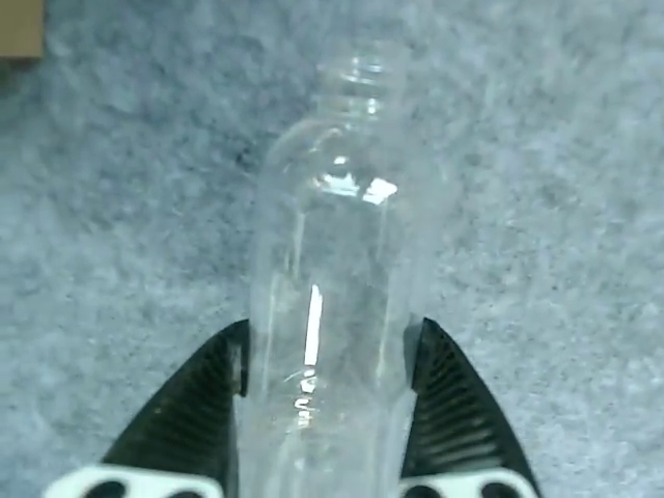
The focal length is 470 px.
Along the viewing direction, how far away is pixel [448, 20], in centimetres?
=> 10.7
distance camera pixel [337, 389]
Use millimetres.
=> 139
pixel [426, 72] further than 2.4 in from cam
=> Yes
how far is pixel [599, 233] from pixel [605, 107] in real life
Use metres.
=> 0.033
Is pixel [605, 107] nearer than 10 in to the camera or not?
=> Yes
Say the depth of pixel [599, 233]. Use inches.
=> 5.0
